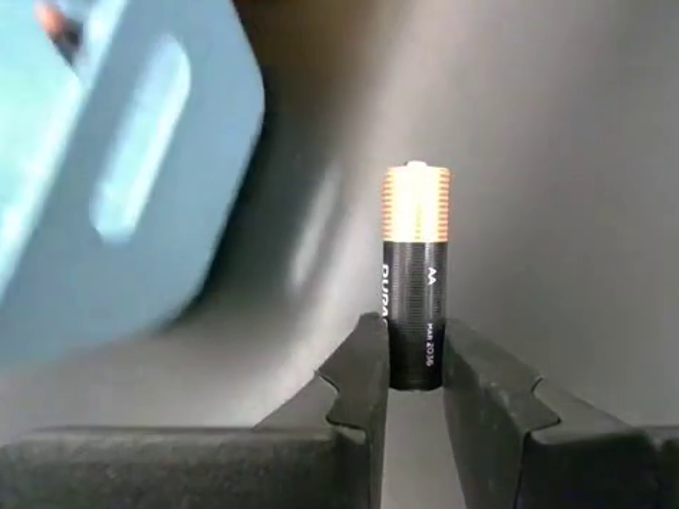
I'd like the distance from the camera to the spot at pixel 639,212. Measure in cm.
Maybe 19.6 cm.

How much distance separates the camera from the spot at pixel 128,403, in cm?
It's 23.3 cm away.

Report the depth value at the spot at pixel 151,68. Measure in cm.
I'd estimate 13.9 cm.

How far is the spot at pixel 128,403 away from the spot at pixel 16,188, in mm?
approx 133 mm

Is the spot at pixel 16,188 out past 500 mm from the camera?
no

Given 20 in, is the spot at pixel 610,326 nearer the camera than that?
yes

